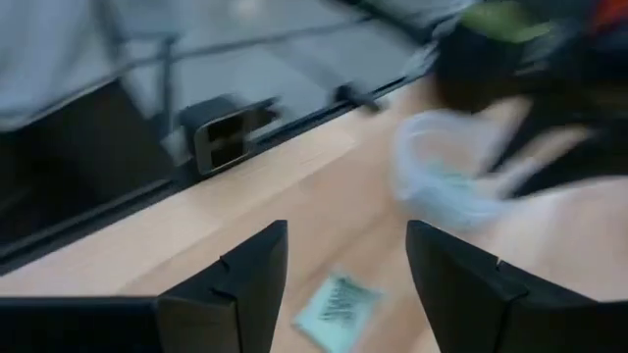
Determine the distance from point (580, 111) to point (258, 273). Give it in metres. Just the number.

0.200

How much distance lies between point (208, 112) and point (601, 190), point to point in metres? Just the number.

0.402

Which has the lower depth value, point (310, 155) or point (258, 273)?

point (258, 273)

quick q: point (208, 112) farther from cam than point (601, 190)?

no

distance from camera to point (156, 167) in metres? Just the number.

0.265

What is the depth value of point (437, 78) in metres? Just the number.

0.383

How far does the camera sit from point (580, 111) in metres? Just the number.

0.175

